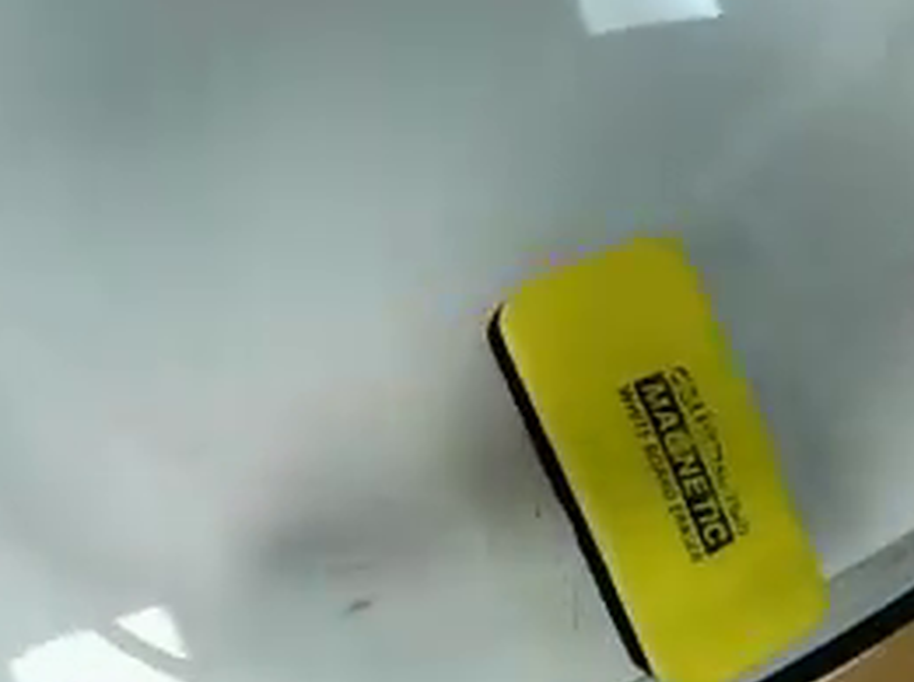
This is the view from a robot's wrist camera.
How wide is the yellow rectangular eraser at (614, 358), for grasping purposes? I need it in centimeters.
roughly 5.4 centimeters
